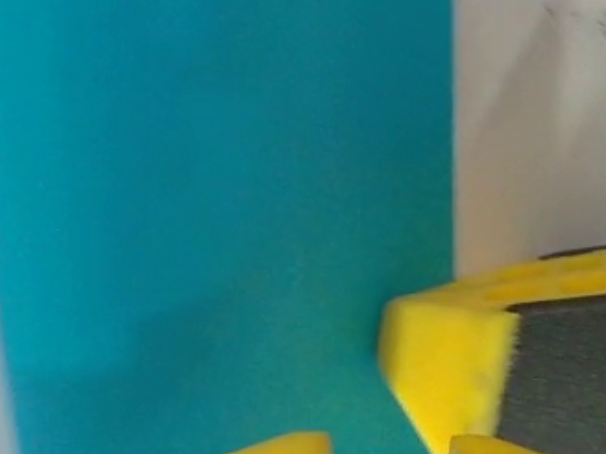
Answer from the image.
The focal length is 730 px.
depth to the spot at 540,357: 10.7 centimeters
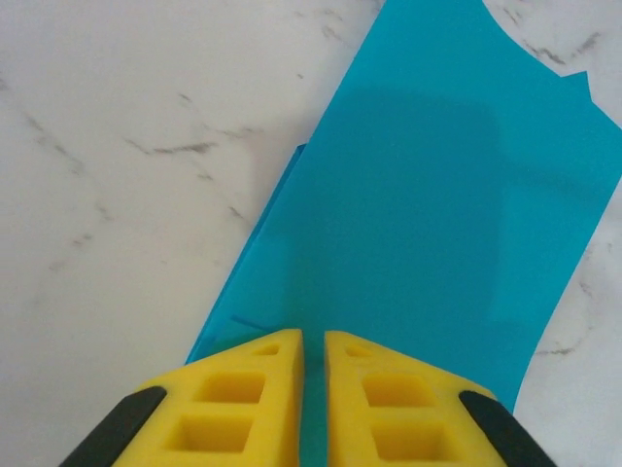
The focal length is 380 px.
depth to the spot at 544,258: 11.9 centimeters
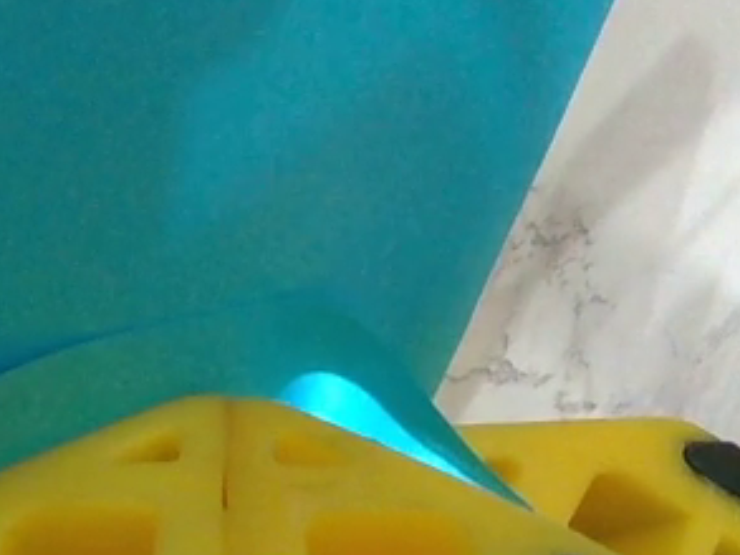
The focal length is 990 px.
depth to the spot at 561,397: 19.3 centimeters
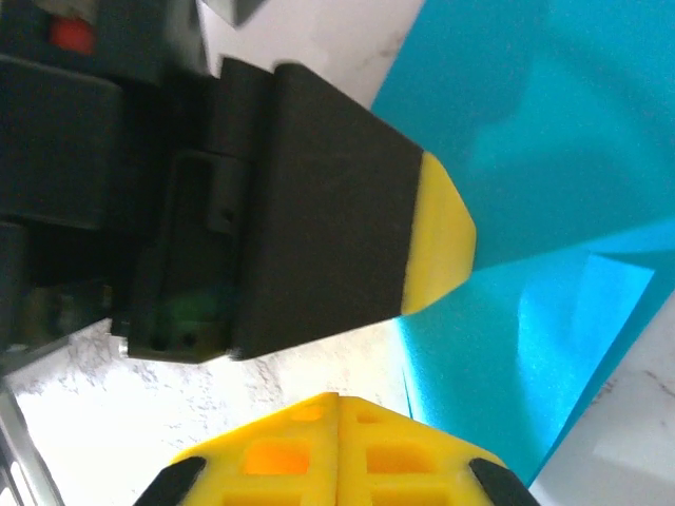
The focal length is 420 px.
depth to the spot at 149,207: 7.4 centimeters
